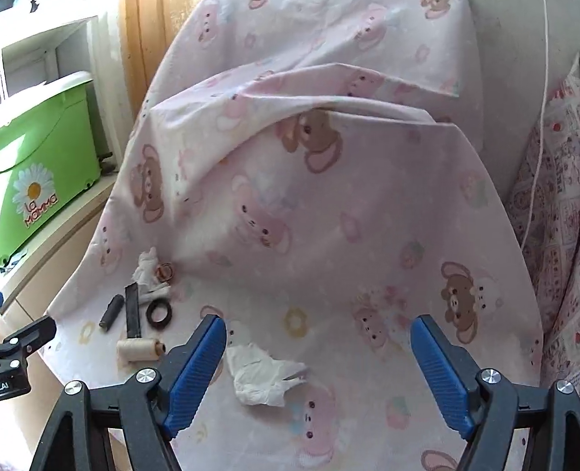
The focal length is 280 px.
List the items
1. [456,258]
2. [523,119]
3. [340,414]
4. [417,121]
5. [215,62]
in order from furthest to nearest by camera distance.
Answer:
[215,62] → [523,119] → [456,258] → [340,414] → [417,121]

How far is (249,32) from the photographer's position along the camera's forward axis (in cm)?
35.2

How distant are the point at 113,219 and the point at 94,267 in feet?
0.229

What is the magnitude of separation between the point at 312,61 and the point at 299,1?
0.125 metres

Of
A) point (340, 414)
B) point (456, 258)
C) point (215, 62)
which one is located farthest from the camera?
point (215, 62)

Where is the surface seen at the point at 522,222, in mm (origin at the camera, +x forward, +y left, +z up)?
(302, -326, 21)

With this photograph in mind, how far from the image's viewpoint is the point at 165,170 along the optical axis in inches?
12.09

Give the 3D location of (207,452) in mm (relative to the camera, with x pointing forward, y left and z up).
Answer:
(175, 74, -176)

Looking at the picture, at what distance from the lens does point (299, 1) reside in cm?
30.7

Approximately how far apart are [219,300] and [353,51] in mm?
334

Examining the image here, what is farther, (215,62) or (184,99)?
(215,62)

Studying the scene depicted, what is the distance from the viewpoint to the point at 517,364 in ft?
0.634

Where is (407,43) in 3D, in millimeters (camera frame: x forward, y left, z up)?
(252, -130, 227)

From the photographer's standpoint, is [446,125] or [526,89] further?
[526,89]

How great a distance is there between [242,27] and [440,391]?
484 millimetres

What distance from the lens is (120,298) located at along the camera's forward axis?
1.001 ft

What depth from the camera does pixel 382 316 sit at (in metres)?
0.272

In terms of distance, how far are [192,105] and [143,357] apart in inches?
10.11

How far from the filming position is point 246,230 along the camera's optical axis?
26.2cm

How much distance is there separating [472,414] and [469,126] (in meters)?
0.290

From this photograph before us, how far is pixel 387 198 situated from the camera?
0.690ft

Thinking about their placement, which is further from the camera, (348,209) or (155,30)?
(155,30)

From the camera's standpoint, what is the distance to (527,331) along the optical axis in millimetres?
214
